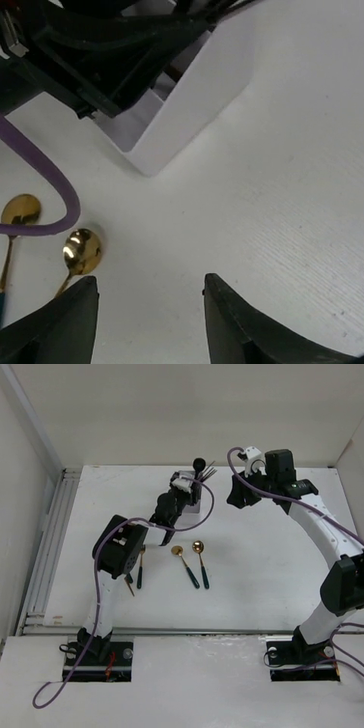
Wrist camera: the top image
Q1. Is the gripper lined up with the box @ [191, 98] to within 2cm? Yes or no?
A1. No.

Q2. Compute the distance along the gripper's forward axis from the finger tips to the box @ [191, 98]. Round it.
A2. 19cm.

